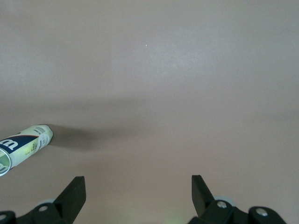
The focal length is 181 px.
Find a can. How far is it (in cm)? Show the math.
Location: (21, 145)
Opposite edges: (13, 135), (28, 156)
Size in pixels = sqrt((28 - 13)^2 + (156 - 135)^2) = 26 px
Physical size: about 6.8 cm
Distance from the camera = focal length * physical size / size in pixels = 181 * 6.8 / 26 = 47.3 cm
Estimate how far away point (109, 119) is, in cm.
60.3
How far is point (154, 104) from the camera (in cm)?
59.8
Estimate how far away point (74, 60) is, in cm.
56.3
